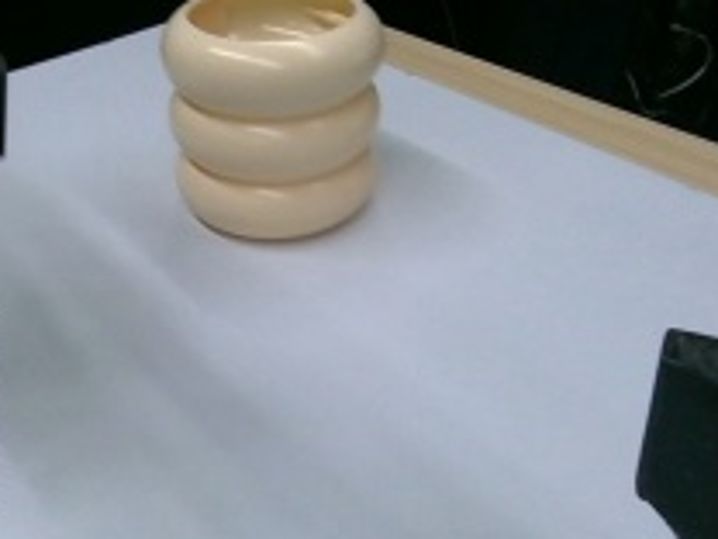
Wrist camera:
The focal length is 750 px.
> Does the surface at <195, 60> sit beyond the 20 centimeters mark from the camera? Reply YES or NO.
YES
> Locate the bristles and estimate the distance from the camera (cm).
I'd need a view that shows the bristles, and this one doesn't.
> Which is farther away in this picture, the surface at <554, 171> or the surface at <346, 247>?
the surface at <554, 171>
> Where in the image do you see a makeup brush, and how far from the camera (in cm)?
I don't see the makeup brush anywhere in the frame.
> Locate a cream ringed holder and estimate the distance from the camera (cm).
<277, 105>, 31.8 centimeters
